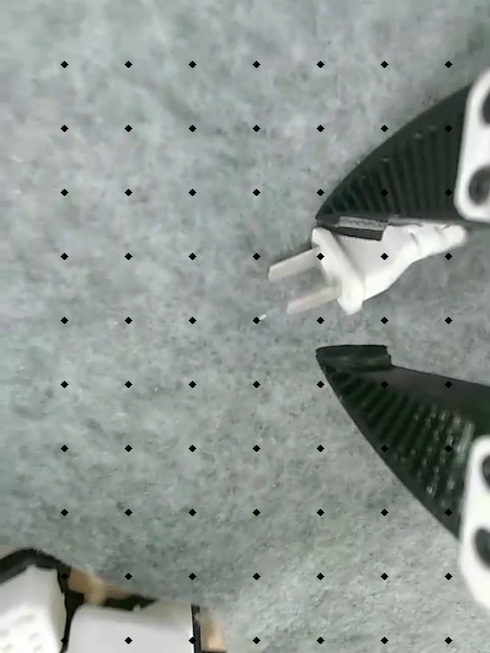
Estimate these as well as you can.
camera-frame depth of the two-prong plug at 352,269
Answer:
Approximately 124 mm.
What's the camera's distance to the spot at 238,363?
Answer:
Approximately 146 mm.
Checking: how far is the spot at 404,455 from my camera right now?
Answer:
Approximately 92 mm.
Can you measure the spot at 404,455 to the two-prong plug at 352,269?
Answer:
Approximately 51 mm.
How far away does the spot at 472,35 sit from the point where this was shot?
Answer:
Approximately 116 mm.
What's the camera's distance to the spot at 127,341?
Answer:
Approximately 134 mm.
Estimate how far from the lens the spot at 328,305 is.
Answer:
Approximately 144 mm.
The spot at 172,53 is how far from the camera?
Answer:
Approximately 105 mm.
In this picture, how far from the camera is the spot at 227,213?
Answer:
Approximately 124 mm.
